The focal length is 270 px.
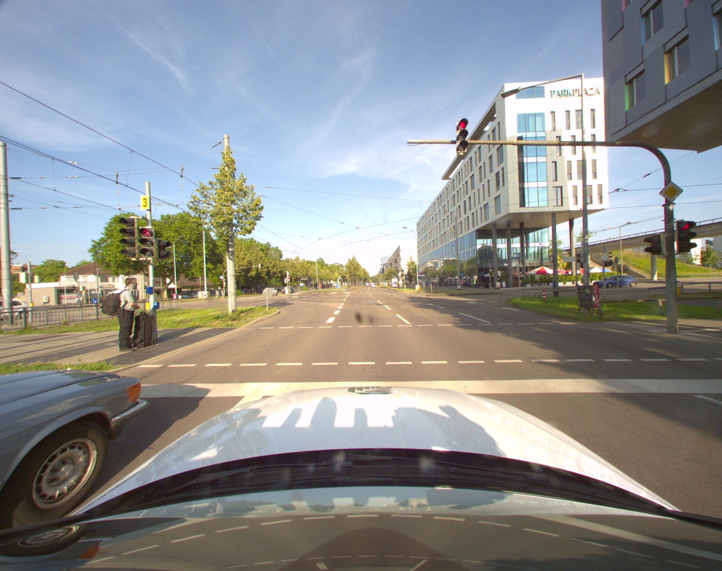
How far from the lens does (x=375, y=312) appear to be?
1390 cm

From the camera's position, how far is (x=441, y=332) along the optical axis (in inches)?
323

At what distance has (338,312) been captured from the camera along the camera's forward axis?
14.0m

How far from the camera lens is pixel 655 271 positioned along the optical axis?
40.7m

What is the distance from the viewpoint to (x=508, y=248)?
41.9 metres

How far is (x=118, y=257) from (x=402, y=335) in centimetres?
5208

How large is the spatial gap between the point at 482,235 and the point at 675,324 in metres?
44.5

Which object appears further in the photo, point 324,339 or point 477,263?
point 477,263

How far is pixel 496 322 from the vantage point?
9.87m

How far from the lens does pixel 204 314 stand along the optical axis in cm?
1529

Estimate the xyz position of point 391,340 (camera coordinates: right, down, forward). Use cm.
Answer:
(66, 146, 705)

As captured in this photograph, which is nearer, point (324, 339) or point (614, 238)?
point (324, 339)

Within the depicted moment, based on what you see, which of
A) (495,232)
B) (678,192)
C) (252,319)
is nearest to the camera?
(678,192)

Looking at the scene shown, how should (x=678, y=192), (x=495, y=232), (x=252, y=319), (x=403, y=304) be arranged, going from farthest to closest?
(x=495, y=232) > (x=403, y=304) > (x=252, y=319) > (x=678, y=192)

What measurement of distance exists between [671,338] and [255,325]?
1237 cm

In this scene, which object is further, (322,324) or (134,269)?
(134,269)

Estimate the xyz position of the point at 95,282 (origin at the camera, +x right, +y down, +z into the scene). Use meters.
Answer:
(-62.48, -0.42, 62.51)

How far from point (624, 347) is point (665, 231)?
4841 cm

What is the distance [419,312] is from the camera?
44.0 feet

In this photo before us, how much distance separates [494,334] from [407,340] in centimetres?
268

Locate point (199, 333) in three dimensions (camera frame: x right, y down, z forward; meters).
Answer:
(-5.25, 1.54, 8.53)

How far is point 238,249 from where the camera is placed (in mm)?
57741

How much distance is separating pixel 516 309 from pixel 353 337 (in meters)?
9.82
